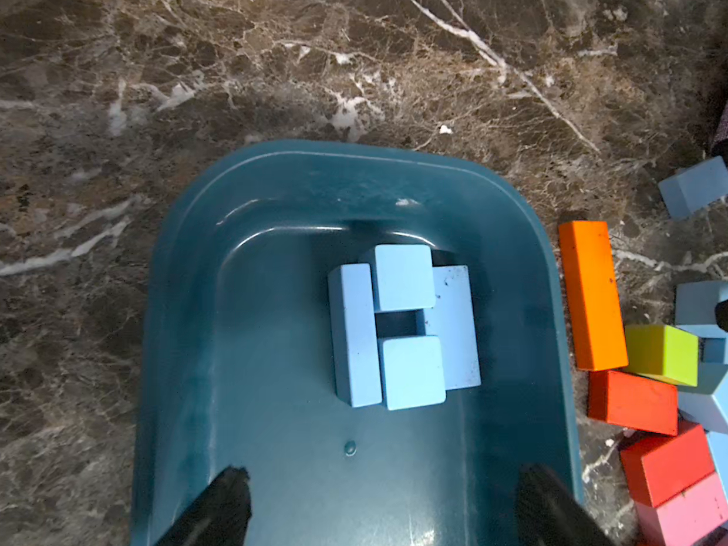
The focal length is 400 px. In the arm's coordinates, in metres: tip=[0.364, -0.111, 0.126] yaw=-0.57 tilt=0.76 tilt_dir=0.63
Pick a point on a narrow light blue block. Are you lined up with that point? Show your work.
Narrow light blue block: at (349, 279)
Where the gripper would land if lowered vertically: (305, 417)
Error right in the image ≈ 0.013 m
Error up in the image ≈ 0.061 m
Image right, in the arm's axes = (cos(yaw), sin(yaw)) = (cos(-0.57), sin(-0.57)) = (0.842, -0.540)
Image up, in the arm's axes = (-sin(yaw), cos(yaw)) = (0.540, 0.842)
Move = error right * image right + error up * image up = 0.013 * (0.842, -0.540) + 0.061 * (0.540, 0.842) = (0.044, 0.044) m
Goal = tip + move = (0.364, -0.111) + (0.044, 0.044) = (0.408, -0.067) m
Length of the move = sqrt(0.044^2 + 0.044^2) = 0.062 m
Lined up (within 0.02 m)? 0.062 >= 0.02, so no
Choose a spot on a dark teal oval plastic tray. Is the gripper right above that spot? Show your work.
Dark teal oval plastic tray: at (380, 529)
Where the gripper would land if lowered vertically: (305, 417)
Error right in the image ≈ 0.040 m
Error up in the image ≈ -0.051 m
Image right, in the arm's axes = (cos(yaw), sin(yaw)) = (cos(-0.57), sin(-0.57)) = (0.842, -0.540)
Image up, in the arm's axes = (-sin(yaw), cos(yaw)) = (0.540, 0.842)
Move = error right * image right + error up * image up = 0.040 * (0.842, -0.540) + (-0.051) * (0.540, 0.842) = (0.006, -0.065) m
Goal = tip + move = (0.364, -0.111) + (0.006, -0.065) = (0.370, -0.176) m
Length of the move = sqrt(0.006^2 + (-0.065)^2) = 0.065 m
Lined up (within 0.02 m)? 0.065 >= 0.02, so no
